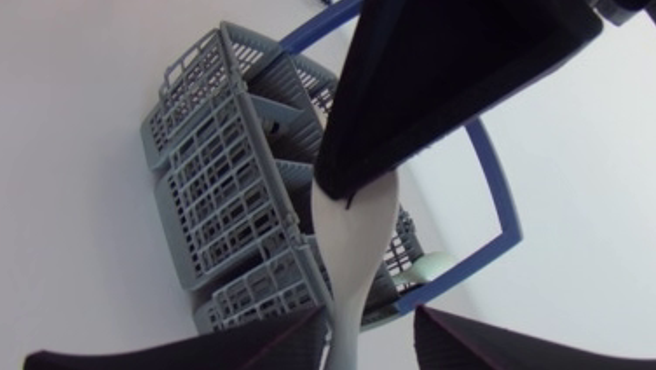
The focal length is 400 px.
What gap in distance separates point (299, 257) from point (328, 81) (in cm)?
21.8

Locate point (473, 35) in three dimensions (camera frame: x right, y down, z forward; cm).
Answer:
(3.1, -3.3, 7.9)

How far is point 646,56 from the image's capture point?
1.834ft

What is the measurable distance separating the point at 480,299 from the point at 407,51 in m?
0.714

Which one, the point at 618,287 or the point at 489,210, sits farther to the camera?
the point at 489,210

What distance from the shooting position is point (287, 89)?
0.309 m

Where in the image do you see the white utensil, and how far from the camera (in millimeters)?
[348, 294], 106 millimeters

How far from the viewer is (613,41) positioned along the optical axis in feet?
1.970

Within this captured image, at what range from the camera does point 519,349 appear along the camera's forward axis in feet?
0.208

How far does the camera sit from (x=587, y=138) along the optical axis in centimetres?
62.0

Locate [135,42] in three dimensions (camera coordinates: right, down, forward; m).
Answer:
(-0.196, -0.144, 0.348)

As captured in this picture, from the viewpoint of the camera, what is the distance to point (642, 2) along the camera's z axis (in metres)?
0.062

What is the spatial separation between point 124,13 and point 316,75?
0.734 feet

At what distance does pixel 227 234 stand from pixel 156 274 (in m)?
0.073

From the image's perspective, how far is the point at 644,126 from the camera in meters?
0.556

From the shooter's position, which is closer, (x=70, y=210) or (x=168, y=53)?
(x=70, y=210)

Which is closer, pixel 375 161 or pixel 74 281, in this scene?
pixel 375 161

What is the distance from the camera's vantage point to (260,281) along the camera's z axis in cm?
21.3
